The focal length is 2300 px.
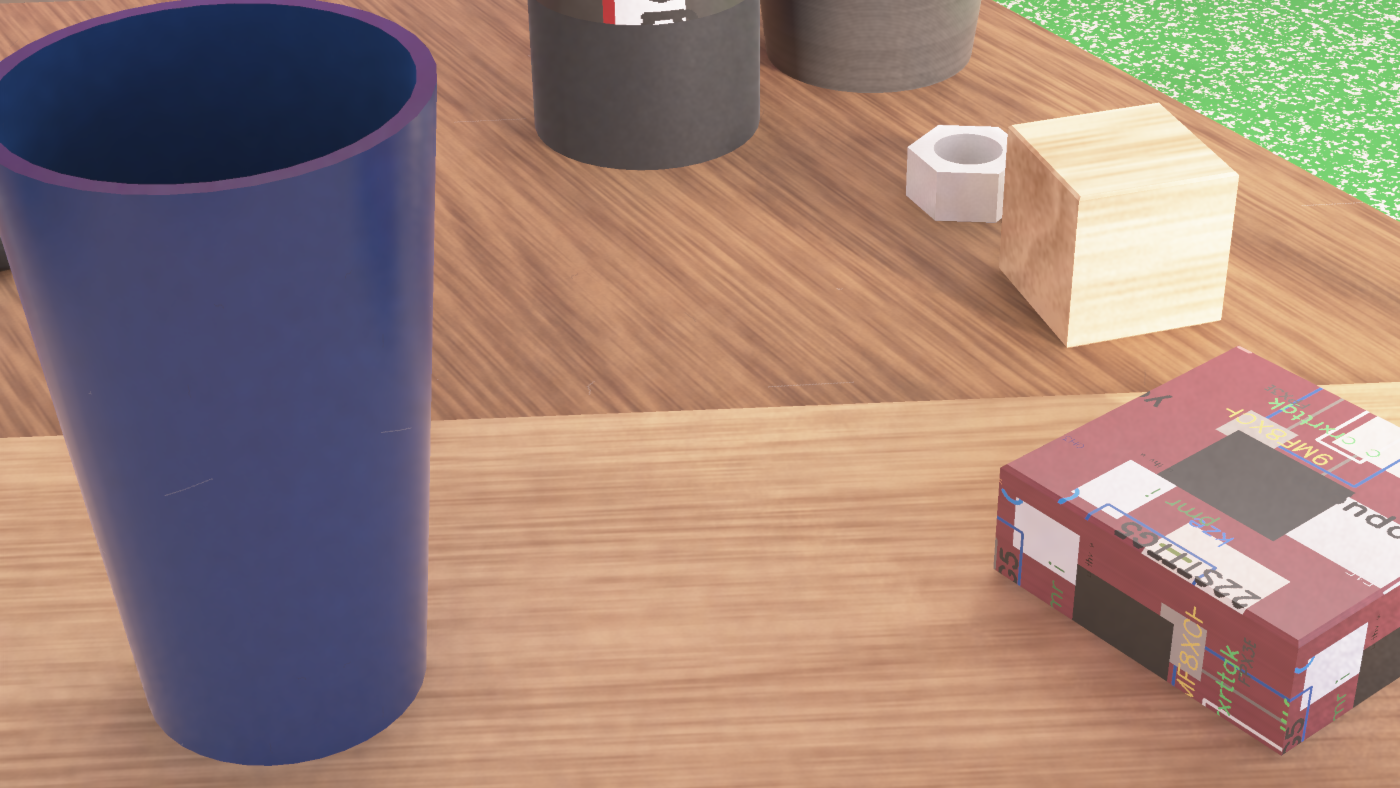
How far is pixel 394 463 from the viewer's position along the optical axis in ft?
1.164

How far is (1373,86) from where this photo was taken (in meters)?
2.777

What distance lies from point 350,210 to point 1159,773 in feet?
0.521

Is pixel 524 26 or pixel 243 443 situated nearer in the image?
pixel 243 443

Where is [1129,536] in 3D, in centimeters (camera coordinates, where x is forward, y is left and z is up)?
(38.6, -7.2, -2.4)

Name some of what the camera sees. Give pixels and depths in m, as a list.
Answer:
- box (1223, 542): 0.384 m
- cup (240, 349): 0.325 m

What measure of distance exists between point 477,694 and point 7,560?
9.8cm

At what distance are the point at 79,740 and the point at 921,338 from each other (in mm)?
215

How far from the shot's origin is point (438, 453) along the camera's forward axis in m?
0.452

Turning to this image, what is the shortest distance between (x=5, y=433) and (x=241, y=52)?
0.156 metres

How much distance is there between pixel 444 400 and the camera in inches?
19.58

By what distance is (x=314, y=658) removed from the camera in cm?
36.4

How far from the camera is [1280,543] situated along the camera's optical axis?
15.10 inches

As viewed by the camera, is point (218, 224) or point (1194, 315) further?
point (1194, 315)

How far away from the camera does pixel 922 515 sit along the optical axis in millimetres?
432

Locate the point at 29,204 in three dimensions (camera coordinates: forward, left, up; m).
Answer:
(0.317, 0.092, 0.026)

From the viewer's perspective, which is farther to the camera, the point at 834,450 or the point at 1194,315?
the point at 1194,315

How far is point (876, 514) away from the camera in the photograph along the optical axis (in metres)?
0.433
